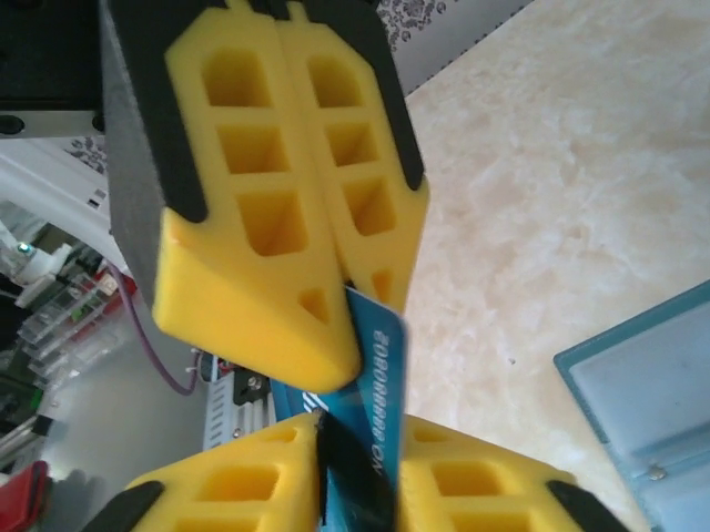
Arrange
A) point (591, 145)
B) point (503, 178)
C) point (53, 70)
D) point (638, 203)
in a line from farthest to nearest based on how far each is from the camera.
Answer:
1. point (503, 178)
2. point (591, 145)
3. point (638, 203)
4. point (53, 70)

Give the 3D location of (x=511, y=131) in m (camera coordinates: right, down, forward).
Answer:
(0.157, -0.140, 0.434)

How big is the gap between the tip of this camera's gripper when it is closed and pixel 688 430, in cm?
20.2

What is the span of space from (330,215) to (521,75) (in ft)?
1.595

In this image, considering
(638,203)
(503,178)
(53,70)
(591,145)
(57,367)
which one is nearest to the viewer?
(53,70)

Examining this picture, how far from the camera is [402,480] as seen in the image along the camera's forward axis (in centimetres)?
6.6

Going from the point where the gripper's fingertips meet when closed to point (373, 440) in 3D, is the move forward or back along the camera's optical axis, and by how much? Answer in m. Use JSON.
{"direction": "back", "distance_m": 0.018}

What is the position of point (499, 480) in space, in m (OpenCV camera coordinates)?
(0.022, 0.032, 0.066)

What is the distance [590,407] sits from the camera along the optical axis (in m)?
0.240

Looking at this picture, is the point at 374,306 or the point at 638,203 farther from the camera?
the point at 638,203

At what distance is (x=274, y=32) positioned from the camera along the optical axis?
2.98 inches

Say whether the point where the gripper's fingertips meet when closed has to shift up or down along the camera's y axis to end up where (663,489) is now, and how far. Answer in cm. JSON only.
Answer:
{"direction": "down", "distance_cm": 6.8}

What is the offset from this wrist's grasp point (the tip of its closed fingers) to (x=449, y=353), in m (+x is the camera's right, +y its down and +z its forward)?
(0.071, 0.027, 0.239)

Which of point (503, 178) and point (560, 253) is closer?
point (560, 253)

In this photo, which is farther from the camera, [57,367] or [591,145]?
[57,367]

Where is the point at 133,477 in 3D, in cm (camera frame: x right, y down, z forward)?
(-25.1, 23.4, 49.0)

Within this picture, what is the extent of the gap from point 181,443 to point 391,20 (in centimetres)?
60.6

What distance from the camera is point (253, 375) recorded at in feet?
1.454

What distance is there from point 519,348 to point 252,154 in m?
0.272

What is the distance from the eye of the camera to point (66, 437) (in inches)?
25.81

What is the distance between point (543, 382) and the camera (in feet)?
0.910

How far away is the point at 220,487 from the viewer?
68 mm

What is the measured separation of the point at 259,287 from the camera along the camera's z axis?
0.066 meters

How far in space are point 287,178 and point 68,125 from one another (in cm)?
7.4

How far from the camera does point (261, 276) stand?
0.217ft

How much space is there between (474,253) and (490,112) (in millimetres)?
191

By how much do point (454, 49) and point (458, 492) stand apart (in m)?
0.685
